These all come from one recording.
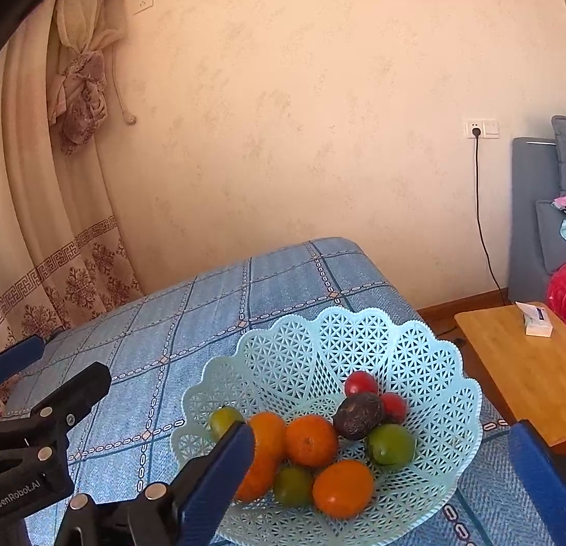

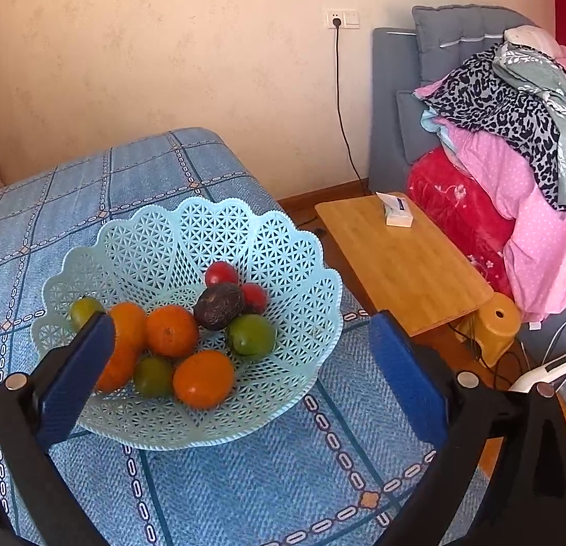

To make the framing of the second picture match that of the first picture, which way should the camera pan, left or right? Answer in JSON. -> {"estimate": "left"}
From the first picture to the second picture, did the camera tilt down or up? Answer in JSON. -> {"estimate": "down"}
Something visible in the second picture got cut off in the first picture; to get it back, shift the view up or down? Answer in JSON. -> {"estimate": "down"}
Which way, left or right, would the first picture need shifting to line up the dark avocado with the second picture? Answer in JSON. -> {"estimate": "left"}
